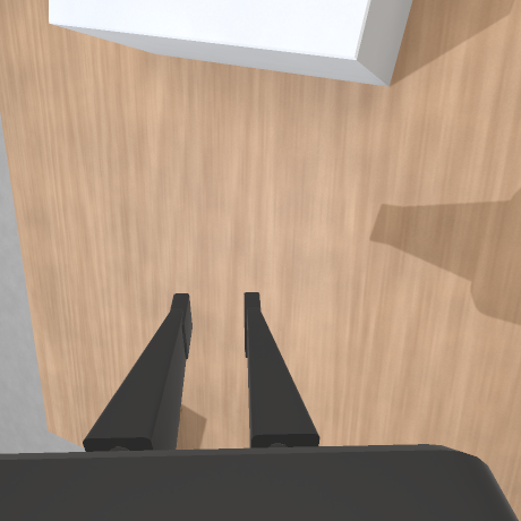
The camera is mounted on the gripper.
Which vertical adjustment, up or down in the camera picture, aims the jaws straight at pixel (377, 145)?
up
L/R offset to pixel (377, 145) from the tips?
right by 8.3 cm
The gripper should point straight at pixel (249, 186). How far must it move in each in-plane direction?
right by 1.6 cm, up by 0.9 cm
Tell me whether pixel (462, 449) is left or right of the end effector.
right
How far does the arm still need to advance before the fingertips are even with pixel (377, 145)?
8.5 cm
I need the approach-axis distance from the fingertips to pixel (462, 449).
1.3 cm
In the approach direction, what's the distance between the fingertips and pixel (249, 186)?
11.2 cm
